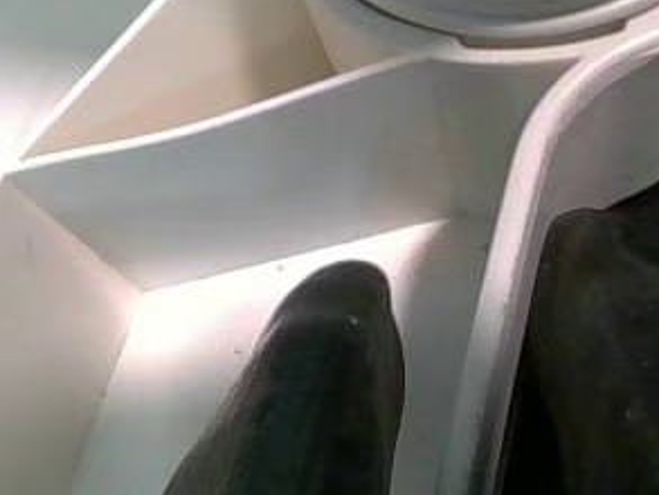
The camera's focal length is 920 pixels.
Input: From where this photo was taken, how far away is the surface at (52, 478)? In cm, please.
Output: ~13.1 cm.
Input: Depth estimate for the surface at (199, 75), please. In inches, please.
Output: ~5.3 in.
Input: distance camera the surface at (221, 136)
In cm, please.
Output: ~11.6 cm.
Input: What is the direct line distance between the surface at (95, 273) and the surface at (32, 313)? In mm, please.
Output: ~13 mm.
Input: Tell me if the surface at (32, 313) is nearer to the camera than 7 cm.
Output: No.
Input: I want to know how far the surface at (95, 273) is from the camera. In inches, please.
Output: ~5.5 in.
